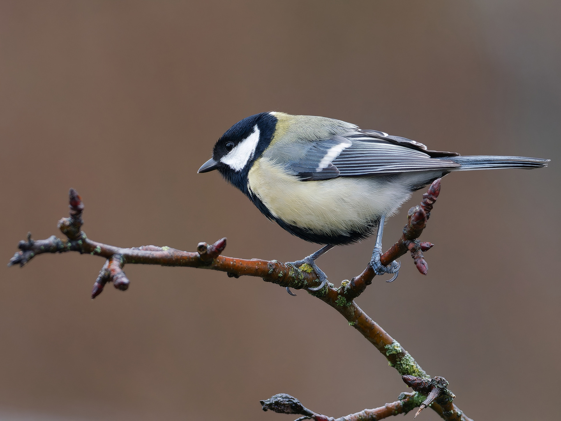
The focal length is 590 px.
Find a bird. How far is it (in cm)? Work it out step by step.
Location: (335, 176)
Opposite edges: (201, 167), (546, 164)
Span in the image = sqrt((546 - 201)**2 + (167 - 164)**2) = 345 px
Physical span ~ 13.5 cm
Depth = focal length * physical span / span in the image = 590 * 13.5 / 345 = 23.1 cm
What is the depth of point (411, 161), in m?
0.224
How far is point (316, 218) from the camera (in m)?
0.220
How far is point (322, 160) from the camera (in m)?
0.236
